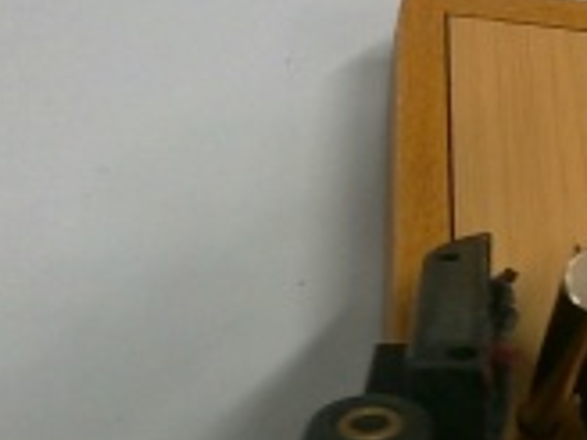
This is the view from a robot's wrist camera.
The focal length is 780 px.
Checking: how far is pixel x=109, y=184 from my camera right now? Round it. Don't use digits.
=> fifteen centimetres
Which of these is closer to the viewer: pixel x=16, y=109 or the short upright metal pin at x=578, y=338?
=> the short upright metal pin at x=578, y=338
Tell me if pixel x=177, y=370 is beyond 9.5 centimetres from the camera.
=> yes
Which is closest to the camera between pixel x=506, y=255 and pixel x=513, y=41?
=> pixel x=506, y=255
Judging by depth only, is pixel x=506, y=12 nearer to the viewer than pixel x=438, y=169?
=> no
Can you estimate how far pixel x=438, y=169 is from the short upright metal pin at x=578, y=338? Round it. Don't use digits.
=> four centimetres
